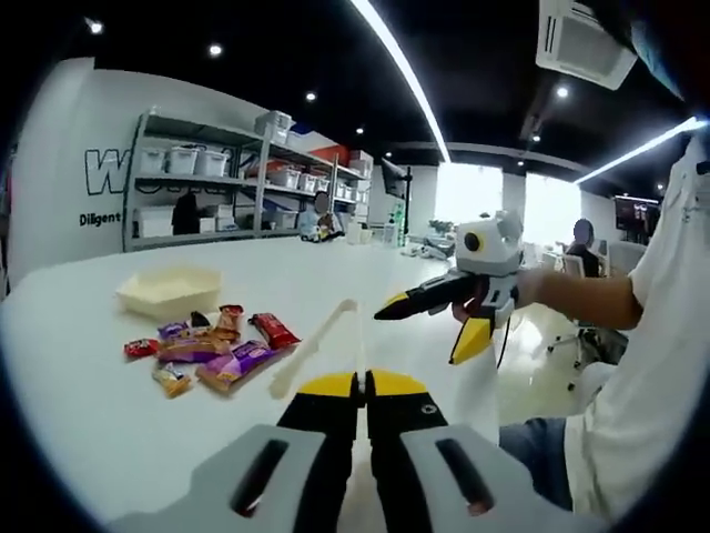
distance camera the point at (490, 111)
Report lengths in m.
Depth: 2.689 m.
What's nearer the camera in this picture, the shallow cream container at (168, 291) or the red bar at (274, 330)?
The red bar is closer to the camera.
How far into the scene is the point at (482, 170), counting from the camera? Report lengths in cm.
It's 458.4 cm away.
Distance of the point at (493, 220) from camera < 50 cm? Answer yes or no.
yes
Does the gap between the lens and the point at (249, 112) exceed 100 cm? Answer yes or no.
yes
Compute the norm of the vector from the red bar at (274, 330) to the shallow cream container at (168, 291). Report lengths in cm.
About 27.0 cm.
